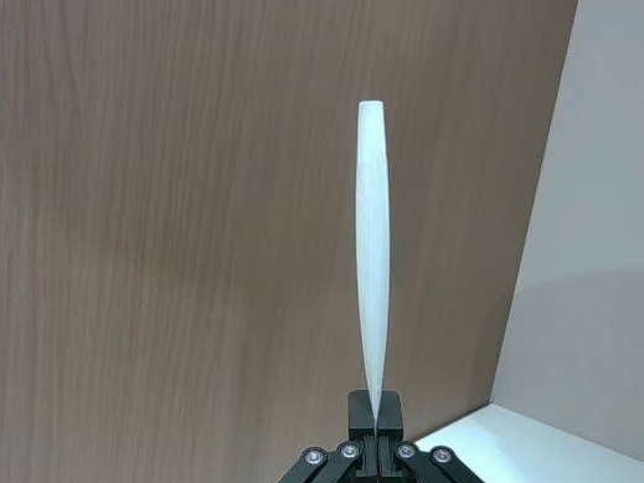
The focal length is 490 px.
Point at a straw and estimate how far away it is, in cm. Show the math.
Pixel: (371, 248)
Edge pixels: (372, 101), (372, 416)
Size in the image = 416 - 101 = 315 px
True size ≈ 11.0 cm
Distance from the camera = focal length × true size / size in the image = 490 × 11.0 / 315 = 17.1 cm
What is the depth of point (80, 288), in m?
0.300
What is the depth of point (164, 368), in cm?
35.6
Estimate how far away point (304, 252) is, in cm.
43.5
